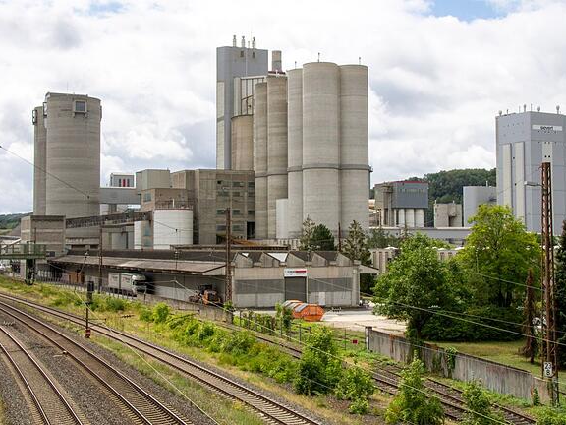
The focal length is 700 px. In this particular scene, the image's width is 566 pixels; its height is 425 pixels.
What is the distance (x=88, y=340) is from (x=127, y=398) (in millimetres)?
18793

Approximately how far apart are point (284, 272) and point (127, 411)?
42.1 metres

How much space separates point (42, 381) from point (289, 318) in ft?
64.5

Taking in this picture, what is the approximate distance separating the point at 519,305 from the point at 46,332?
36.7m

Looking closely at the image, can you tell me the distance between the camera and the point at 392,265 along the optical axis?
50.3 meters

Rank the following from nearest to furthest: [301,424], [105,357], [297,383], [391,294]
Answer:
[301,424], [297,383], [105,357], [391,294]

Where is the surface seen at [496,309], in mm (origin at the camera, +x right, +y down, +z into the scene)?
(16008, 7253, 52840)

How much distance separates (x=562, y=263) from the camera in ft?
129

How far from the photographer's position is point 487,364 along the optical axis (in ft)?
106

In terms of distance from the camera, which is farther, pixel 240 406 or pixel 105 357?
pixel 105 357

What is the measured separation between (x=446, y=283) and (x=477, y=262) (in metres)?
8.16

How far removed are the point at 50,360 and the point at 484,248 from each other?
3439 cm

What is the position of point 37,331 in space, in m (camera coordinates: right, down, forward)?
(-18.09, 8.74, 51.87)

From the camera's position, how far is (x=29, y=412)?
27.0 metres

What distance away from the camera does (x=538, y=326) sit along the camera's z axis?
55.0m

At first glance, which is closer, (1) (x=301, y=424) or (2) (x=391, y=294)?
(1) (x=301, y=424)

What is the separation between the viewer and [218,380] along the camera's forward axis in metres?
33.1

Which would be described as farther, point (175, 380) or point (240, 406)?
point (175, 380)

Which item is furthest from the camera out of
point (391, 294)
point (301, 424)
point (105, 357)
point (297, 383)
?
point (391, 294)

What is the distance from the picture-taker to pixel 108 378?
1317 inches

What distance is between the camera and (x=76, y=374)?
3479 cm

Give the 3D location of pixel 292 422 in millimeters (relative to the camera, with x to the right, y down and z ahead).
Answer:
(331, 7458, 25033)

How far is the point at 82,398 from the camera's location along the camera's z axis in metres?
29.2
